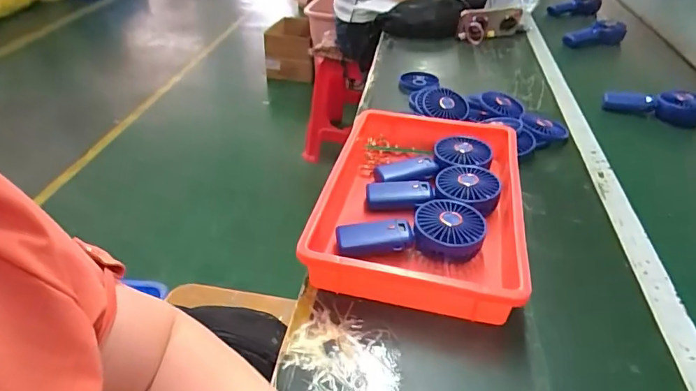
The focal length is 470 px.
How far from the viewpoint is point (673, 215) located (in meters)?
1.089

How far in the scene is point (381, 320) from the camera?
51.9 cm

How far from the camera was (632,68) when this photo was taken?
1350mm

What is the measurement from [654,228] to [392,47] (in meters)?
0.807

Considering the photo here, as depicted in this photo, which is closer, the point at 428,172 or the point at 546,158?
the point at 428,172

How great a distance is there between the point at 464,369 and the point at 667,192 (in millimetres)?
868

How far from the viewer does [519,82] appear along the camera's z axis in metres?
1.141

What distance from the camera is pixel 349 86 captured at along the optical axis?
1.924 m

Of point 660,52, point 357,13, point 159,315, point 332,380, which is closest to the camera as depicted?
point 159,315

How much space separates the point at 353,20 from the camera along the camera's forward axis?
5.937ft

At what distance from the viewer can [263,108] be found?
283.3cm

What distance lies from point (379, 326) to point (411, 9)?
41.64 inches

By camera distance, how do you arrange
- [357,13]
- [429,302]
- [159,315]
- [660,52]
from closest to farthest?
[159,315] → [429,302] → [660,52] → [357,13]

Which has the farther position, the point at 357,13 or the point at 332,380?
the point at 357,13

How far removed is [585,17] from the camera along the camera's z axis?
1598 millimetres

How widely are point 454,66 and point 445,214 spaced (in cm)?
74.3

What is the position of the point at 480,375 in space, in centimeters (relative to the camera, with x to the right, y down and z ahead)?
(13.2, 17.9, 46.7)

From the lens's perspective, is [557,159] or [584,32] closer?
[557,159]

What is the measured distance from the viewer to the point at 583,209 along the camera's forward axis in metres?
0.684

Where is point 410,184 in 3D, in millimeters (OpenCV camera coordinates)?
(90, -16, 675)

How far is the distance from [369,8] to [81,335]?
165.3 centimetres

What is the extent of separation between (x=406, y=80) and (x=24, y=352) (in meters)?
0.947

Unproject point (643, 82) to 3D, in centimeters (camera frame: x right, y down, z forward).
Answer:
(84.8, -32.3, 134.5)
